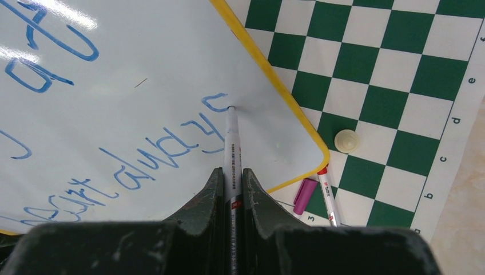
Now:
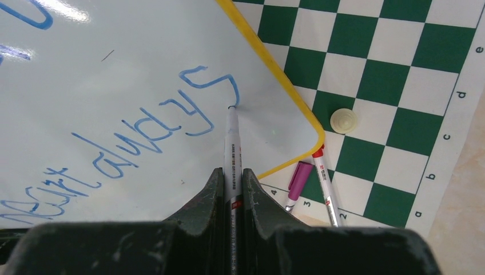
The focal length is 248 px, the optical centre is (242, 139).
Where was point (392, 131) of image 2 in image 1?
[392, 152]
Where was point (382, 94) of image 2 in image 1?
[383, 117]
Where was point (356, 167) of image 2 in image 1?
[358, 184]
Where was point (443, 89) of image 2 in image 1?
[439, 114]
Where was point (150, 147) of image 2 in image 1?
[168, 162]
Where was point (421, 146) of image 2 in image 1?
[419, 167]
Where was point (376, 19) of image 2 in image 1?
[377, 49]
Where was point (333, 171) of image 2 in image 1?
[337, 187]
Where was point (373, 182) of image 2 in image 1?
[374, 199]
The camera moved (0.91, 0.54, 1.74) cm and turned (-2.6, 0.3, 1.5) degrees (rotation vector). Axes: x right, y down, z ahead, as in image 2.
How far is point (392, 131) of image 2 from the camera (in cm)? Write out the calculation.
Match in image 1: (392, 152)
Lens distortion: small
Without the rotation = (392, 152) rotated by (2.6, -0.3, -1.5) degrees = (390, 137)
Disparity in y = 137 - 131 = 6 px, too small to triangulate
Depth by eye ≈ 23.1 cm
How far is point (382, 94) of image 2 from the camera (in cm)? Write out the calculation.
Match in image 1: (383, 117)
Lens distortion: small
Without the rotation = (383, 117) rotated by (2.6, -0.3, -1.5) degrees = (381, 102)
Disparity in y = 102 - 94 = 8 px, too small to triangulate
Depth by eye ≈ 23.0 cm
